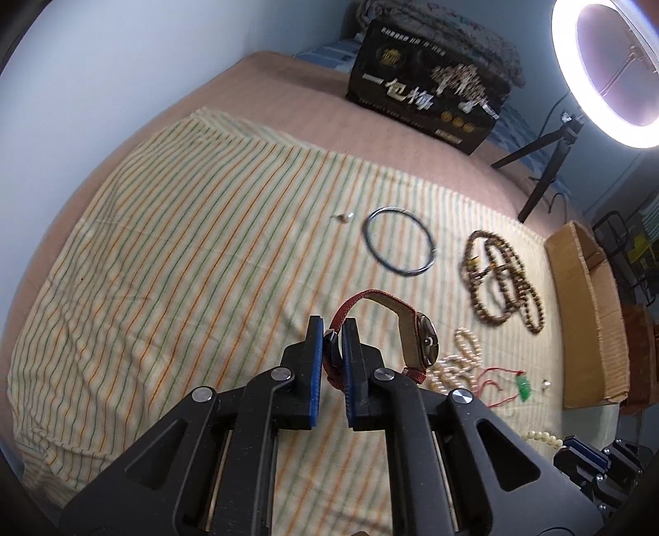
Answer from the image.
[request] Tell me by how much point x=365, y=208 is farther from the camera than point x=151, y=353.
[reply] 10.1 cm
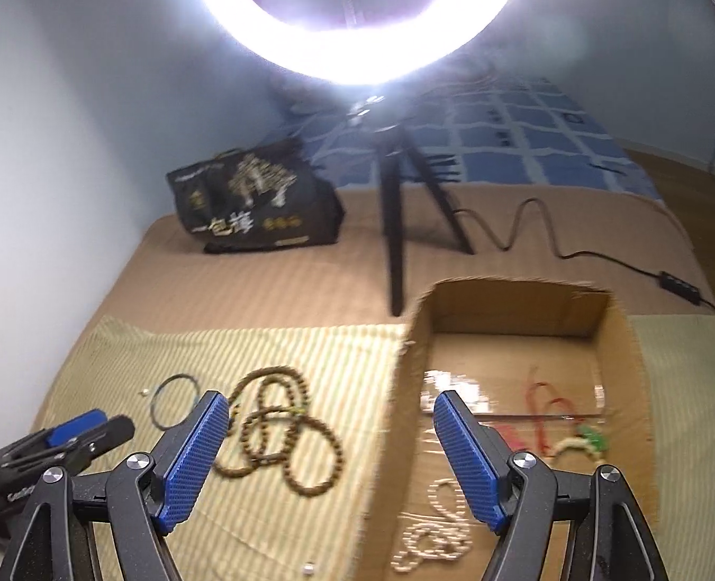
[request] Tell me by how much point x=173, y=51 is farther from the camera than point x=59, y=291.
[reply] 15.4 cm
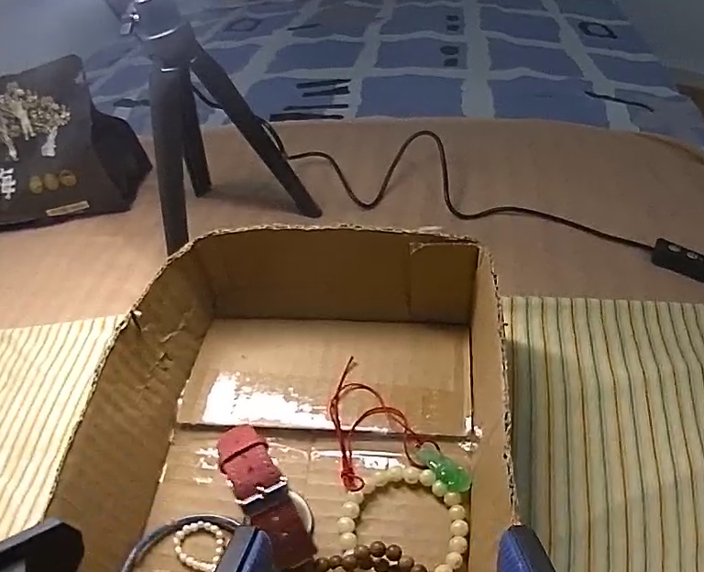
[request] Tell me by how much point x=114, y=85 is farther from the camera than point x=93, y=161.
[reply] 35.5 cm
